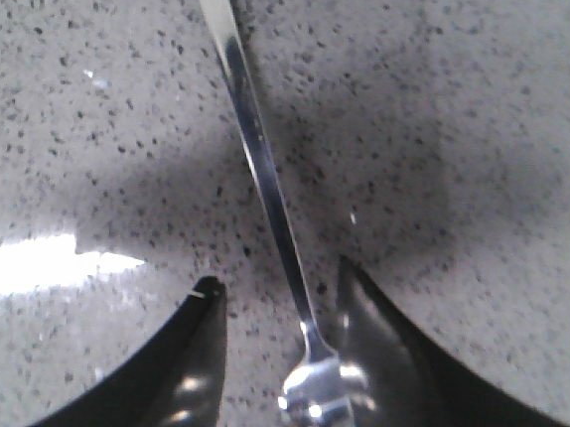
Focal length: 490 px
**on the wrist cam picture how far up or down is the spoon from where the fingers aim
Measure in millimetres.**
55 mm down

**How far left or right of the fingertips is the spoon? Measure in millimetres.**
9 mm right

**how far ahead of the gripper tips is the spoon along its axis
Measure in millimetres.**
29 mm

